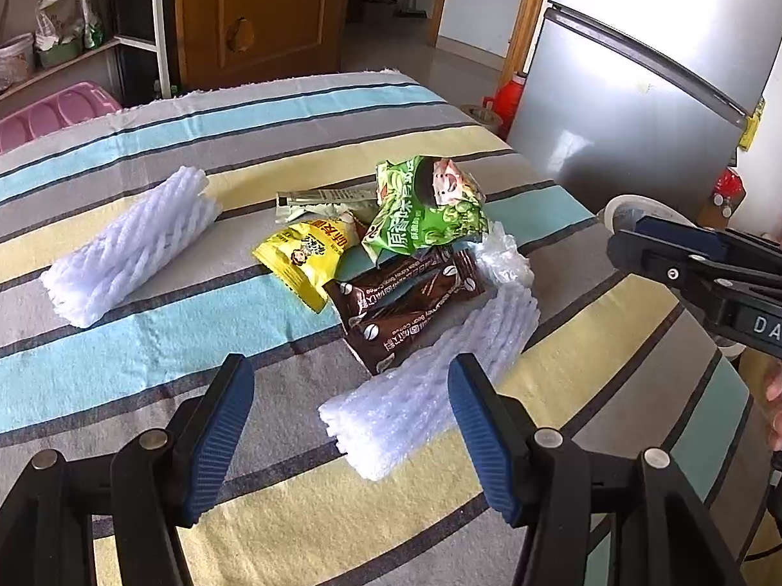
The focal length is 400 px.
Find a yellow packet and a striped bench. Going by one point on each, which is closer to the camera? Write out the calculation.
Yellow packet: pixel (303, 262), depth: about 19.5 cm
Striped bench: pixel (36, 387), depth: about 13.8 cm
Depths: 13.8 < 19.5
Closer: striped bench
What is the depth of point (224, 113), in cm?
33.2
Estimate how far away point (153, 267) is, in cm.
18.6
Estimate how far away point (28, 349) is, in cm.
15.0
